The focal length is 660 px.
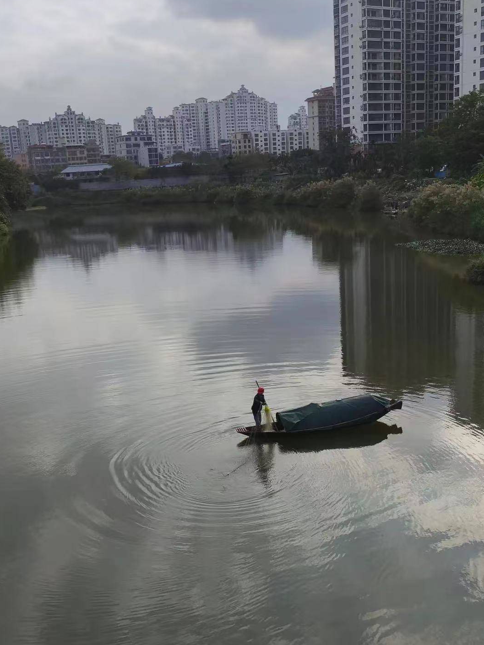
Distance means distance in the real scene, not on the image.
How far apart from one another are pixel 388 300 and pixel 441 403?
38.8ft

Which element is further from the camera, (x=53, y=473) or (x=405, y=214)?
(x=405, y=214)

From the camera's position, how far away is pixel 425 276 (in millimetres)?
30536

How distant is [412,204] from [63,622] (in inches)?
1719

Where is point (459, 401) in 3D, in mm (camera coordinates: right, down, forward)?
(4978, 1818, 15086)

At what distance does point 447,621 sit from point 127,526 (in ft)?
16.3

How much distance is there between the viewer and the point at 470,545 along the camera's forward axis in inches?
378

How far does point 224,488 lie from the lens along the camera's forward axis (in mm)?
11370

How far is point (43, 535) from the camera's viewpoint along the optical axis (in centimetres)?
1040

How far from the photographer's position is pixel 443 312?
939 inches

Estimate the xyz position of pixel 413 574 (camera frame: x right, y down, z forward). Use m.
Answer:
(2.36, 3.47, 9.02)

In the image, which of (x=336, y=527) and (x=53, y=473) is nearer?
(x=336, y=527)

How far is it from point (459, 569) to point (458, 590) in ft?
1.48

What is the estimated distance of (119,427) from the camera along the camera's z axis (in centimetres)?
1412

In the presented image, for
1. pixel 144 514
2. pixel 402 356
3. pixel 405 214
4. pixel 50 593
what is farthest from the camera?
pixel 405 214

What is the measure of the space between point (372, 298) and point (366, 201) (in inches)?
1568

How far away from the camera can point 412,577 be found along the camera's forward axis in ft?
29.4

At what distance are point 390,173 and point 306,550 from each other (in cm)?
7249

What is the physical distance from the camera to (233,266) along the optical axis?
37.5m

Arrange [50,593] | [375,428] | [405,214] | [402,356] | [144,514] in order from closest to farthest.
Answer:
[50,593]
[144,514]
[375,428]
[402,356]
[405,214]

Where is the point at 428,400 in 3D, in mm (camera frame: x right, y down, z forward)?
(4313, 1792, 15224)

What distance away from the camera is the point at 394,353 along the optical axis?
19029 mm

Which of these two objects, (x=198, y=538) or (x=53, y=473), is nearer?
(x=198, y=538)
